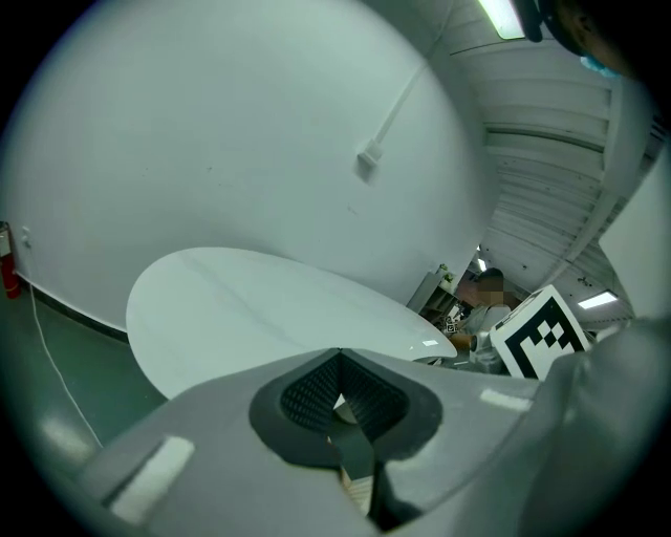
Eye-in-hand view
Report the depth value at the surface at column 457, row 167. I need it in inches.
33.8

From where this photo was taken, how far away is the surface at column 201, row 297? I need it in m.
0.244

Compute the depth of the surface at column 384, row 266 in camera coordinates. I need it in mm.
956

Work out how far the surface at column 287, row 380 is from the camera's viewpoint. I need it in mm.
64

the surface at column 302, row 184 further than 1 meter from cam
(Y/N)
N

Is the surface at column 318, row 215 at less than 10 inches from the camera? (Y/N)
N

